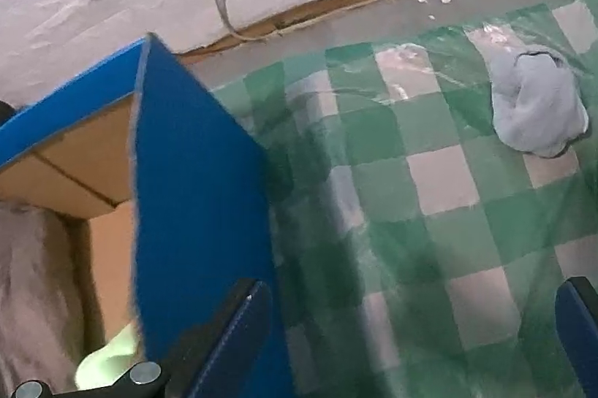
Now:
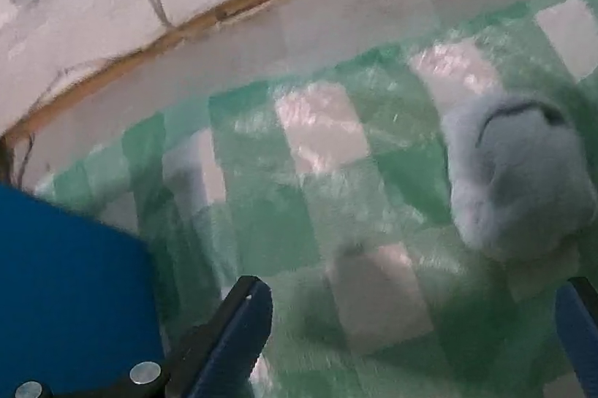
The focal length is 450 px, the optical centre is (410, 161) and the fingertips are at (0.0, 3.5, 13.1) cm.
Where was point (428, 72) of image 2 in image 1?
[480, 42]
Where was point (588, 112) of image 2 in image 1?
[586, 72]
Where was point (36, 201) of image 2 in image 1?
[204, 93]
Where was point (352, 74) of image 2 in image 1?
[429, 40]
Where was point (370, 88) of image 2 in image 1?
[442, 49]
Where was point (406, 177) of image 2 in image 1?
[464, 106]
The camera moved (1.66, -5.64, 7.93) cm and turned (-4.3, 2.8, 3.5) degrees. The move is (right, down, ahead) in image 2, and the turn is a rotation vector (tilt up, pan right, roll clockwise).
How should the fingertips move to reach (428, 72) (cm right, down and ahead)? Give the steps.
In image 1: (480, 42)
Lens distortion: too large to triangulate
Estimated depth ≈ 17.3 cm
Right of the camera = (x - centre x) · depth / focal length = (428 - 410) · 17.3 / 450 = 0.7 cm
Down from the camera = (y - centre y) · depth / focal length = (72 - 161) · 17.3 / 450 = -3.4 cm
Offset = (right, down, depth) - fingertips = (0.7, -3.4, 17.3) - (0.0, 3.5, 13.1) = (0.7, -6.9, 4.2) cm
If I closed now, would that point be between the fingertips? no
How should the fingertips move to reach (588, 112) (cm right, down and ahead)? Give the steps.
In image 1: (586, 72)
Lens distortion: too large to triangulate
Estimated depth ≈ 16.8 cm
Right of the camera ≈ 7.1 cm
Down from the camera ≈ -1.9 cm
Offset = (right, down, depth) - fingertips = (7.1, -1.9, 16.8) - (0.0, 3.5, 13.1) = (7.1, -5.4, 3.7) cm
If I closed now, would that point be between the fingertips? no
